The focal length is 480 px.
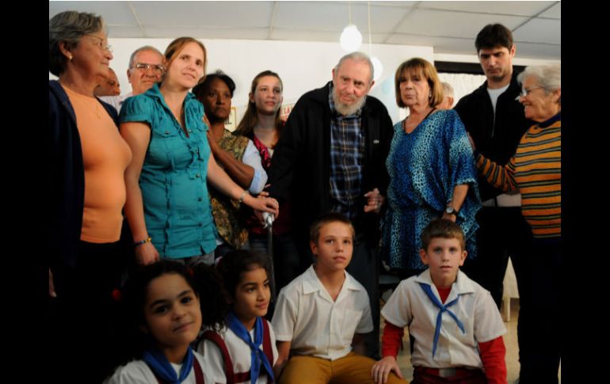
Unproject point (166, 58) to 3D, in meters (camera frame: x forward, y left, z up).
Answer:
(1.80, 0.52, 0.50)

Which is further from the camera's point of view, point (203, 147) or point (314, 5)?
point (314, 5)

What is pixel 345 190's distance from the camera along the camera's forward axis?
2207 mm

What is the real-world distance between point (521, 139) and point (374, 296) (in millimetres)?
957

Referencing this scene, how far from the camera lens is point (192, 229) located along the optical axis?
173cm

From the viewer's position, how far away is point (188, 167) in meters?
1.73

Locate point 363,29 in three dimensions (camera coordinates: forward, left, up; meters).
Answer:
(5.43, -0.66, 1.83)

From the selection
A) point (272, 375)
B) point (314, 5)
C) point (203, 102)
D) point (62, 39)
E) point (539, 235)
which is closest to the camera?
point (62, 39)

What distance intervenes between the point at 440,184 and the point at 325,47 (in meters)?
4.16

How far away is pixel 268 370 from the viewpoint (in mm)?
1649

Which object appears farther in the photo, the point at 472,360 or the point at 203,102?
the point at 203,102

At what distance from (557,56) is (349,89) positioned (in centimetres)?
581

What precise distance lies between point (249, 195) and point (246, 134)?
565mm

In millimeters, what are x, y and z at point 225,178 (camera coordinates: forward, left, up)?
(2047, 338, 57)

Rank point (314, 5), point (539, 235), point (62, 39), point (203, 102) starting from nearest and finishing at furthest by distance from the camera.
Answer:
point (62, 39)
point (539, 235)
point (203, 102)
point (314, 5)

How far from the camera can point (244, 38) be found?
5.65m

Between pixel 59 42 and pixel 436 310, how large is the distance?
1587 mm

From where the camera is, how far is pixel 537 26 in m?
5.45

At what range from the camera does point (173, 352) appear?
4.65 feet

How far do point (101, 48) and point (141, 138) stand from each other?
0.33 metres

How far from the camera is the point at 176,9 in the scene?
4.78 m

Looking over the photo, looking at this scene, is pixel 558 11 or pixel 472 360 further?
pixel 558 11

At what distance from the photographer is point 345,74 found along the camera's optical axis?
220cm
